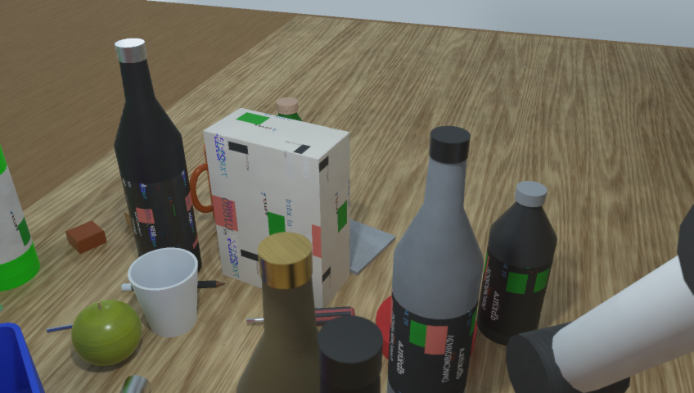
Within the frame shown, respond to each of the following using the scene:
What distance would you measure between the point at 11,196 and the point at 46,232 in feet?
0.491

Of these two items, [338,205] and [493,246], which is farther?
[338,205]

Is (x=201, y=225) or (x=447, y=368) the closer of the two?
(x=447, y=368)

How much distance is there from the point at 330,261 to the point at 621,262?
1.303ft

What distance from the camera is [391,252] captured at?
831mm

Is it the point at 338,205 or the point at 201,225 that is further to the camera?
the point at 201,225

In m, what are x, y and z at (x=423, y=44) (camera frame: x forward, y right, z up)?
(1.595, 0.200, 0.397)

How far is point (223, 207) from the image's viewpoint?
2.388 feet

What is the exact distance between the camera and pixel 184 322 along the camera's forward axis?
0.690 metres

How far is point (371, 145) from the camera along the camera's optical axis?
1104 mm

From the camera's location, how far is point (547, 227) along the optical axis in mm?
623

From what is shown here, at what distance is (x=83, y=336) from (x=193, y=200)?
0.875 ft

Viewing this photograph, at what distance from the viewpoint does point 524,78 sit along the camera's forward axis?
4.555ft

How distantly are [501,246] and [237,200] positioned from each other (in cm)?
30.1

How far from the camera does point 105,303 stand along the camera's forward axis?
650 millimetres

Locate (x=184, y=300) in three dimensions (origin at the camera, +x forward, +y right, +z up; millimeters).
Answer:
(671, -178, -114)

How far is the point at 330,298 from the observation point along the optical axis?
0.744 meters
